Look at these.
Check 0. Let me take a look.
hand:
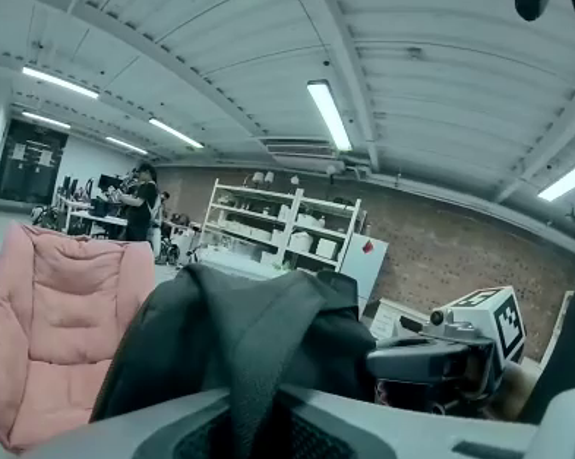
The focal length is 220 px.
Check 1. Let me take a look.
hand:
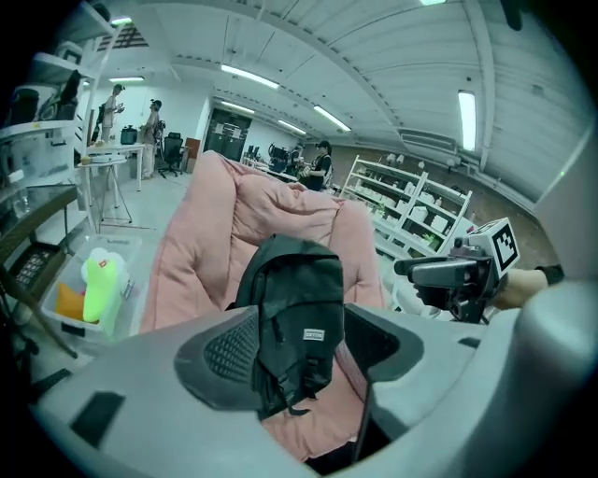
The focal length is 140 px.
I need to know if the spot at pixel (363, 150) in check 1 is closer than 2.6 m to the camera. No.
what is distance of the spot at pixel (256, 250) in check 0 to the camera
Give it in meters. Approximately 4.06 m.
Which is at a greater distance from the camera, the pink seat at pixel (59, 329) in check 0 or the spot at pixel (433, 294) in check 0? The spot at pixel (433, 294) in check 0.
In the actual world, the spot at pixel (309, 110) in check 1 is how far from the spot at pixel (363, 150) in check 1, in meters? Approximately 2.13 m.
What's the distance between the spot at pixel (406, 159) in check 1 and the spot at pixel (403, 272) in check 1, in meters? Approximately 4.03 m.
